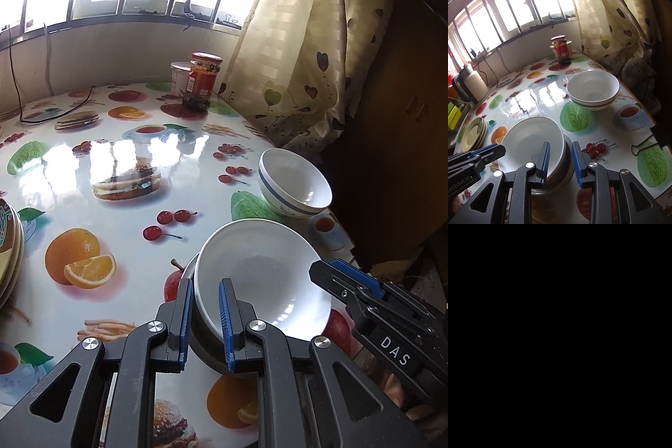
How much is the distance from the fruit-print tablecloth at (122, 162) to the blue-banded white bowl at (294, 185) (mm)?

Roughly 253 millimeters

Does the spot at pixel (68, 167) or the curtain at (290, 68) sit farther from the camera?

The curtain at (290, 68)

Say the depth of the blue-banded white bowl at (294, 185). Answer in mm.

Roughly 303 millimeters

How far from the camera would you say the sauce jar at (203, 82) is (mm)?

Roughly 371 millimeters

